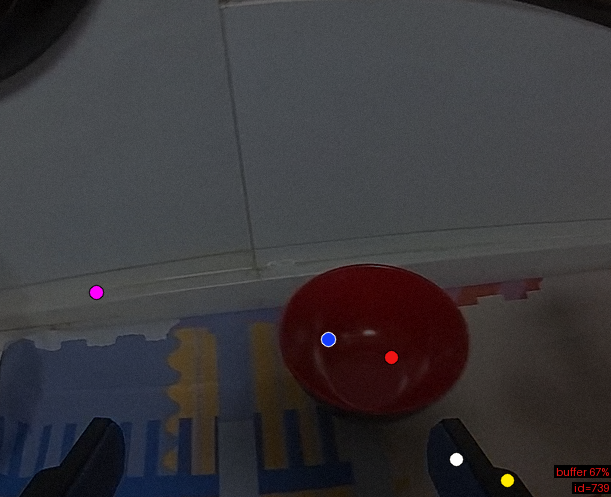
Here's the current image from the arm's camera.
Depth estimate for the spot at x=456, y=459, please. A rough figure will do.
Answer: I'd say 9 cm.
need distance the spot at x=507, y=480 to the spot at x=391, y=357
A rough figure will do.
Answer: It comes to 24 cm.
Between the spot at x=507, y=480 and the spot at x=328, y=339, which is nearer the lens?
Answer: The closer one is the spot at x=507, y=480.
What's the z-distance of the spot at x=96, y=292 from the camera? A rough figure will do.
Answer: Its depth is about 34 cm.
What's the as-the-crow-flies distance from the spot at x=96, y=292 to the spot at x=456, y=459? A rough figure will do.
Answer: That's roughly 32 cm.
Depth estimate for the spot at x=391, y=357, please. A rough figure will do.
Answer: 31 cm, roughly.
